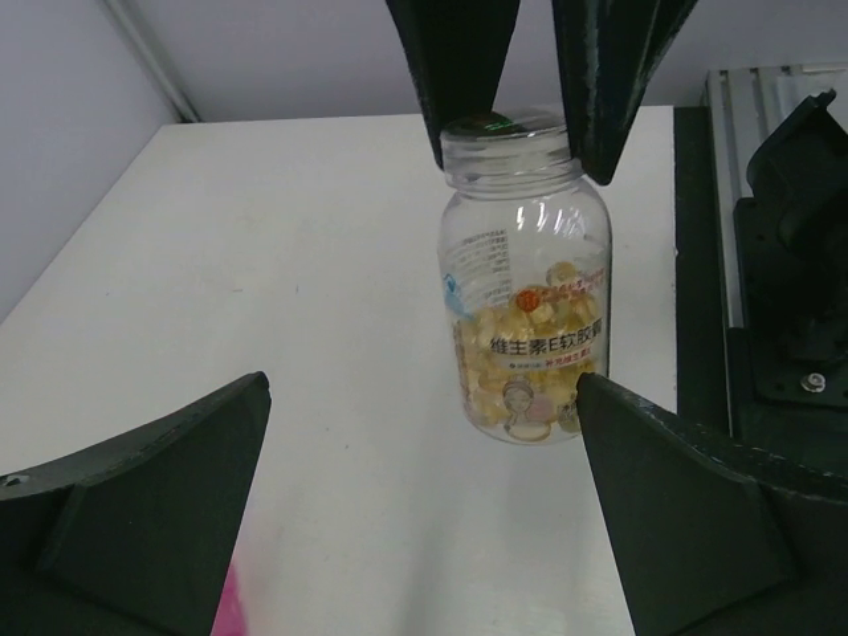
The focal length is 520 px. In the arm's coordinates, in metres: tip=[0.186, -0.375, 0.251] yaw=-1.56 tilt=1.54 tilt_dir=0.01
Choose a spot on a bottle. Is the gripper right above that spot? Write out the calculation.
Bottle: at (525, 237)
Where the gripper would land: (500, 569)
Error right in the image: about 0.034 m
Error up in the image: about 0.023 m
Image right, in the arm's axes = (cos(yaw), sin(yaw)) = (cos(-1.56), sin(-1.56)) = (0.011, -1.000)
Image up, in the arm's axes = (-sin(yaw), cos(yaw)) = (1.000, 0.011)
Move = error right * image right + error up * image up = 0.034 * (0.011, -1.000) + 0.023 * (1.000, 0.011) = (0.023, -0.034) m
Target = tip + move = (0.186, -0.375) + (0.023, -0.034) = (0.209, -0.409) m
Distance to move = sqrt(0.023^2 + (-0.034)^2) = 0.041 m
Lined up (within 0.02 m)? 0.041 >= 0.02, so no
